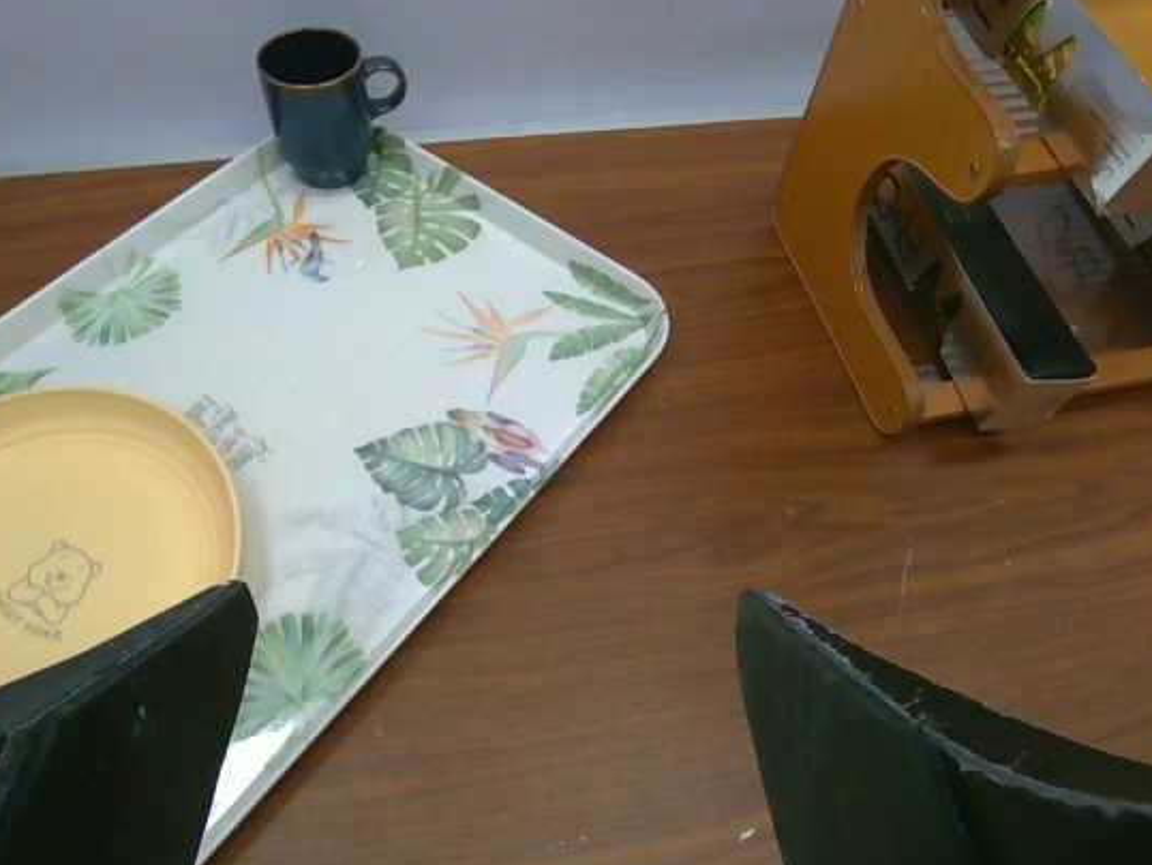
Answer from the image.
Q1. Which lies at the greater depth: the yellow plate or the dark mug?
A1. The dark mug is further.

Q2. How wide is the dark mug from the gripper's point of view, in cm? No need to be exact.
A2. Just about 7 cm.

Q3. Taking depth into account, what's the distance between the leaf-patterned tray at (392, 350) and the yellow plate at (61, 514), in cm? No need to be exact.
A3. Close to 19 cm.

